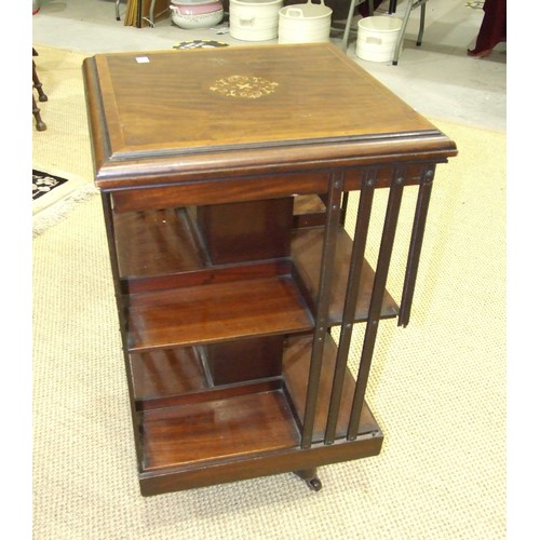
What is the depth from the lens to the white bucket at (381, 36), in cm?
355.5
